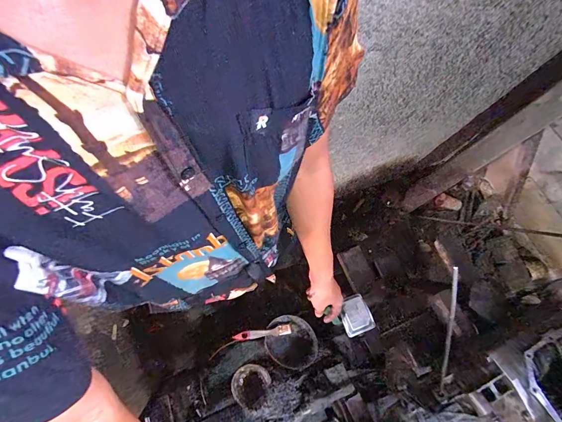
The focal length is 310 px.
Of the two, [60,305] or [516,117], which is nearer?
[60,305]

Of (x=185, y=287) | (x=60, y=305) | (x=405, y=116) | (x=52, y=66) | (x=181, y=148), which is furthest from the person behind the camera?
(x=405, y=116)

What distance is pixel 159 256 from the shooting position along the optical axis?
329mm

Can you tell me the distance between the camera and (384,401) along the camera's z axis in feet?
2.387

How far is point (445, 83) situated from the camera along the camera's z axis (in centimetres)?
101.7

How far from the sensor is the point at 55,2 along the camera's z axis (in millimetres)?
150

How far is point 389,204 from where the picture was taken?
1.671 meters

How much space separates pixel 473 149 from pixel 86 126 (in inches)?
68.00

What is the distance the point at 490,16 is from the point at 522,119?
746 mm

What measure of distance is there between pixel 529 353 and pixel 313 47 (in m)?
0.709

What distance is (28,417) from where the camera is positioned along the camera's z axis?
237 mm

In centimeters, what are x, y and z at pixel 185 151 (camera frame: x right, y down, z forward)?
(-7.3, -4.6, 23.9)

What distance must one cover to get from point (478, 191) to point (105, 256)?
1850mm

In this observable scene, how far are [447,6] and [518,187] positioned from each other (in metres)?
1.209

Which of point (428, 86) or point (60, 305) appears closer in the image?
point (60, 305)

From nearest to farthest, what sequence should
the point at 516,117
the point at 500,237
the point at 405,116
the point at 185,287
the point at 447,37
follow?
the point at 185,287 < the point at 447,37 < the point at 405,116 < the point at 516,117 < the point at 500,237

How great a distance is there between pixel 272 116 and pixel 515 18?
987 millimetres

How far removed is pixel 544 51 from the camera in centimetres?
110.9

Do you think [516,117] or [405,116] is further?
[516,117]

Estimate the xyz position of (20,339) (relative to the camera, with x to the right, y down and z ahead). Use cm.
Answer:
(-18.3, 9.0, 21.8)

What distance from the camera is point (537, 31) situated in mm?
936

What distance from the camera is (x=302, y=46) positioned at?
240 mm

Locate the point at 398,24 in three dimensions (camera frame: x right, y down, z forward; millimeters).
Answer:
(268, -424, 707)
